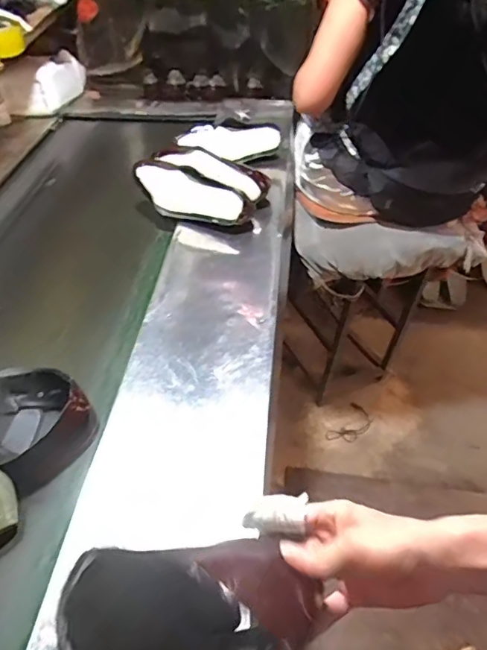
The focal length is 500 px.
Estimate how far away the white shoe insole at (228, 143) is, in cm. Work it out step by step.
Edges: (175, 140), (280, 142)
Physical span ~ 27.0 cm
Span in pixels = sqrt((280 - 175)**2 + (142 - 140)**2) = 105 px
Depth = focal length * physical span / span in pixels = 500 * 27.0 / 105 = 128.6 cm
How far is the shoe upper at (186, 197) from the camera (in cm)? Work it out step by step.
Edges: (133, 170), (250, 218)
Physical span ~ 27.7 cm
Span in pixels = sqrt((250 - 133)**2 + (218 - 170)**2) = 126 px
Depth = focal length * physical span / span in pixels = 500 * 27.7 / 126 = 109.9 cm
